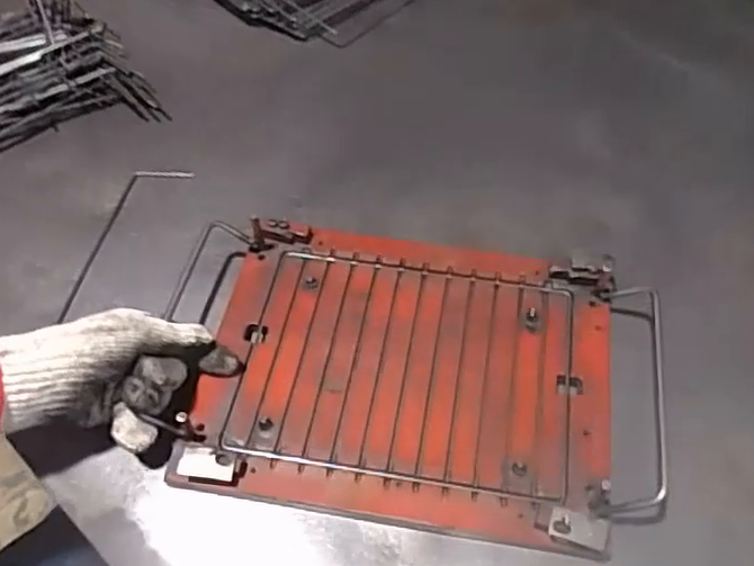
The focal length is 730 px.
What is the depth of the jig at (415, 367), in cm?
55.0
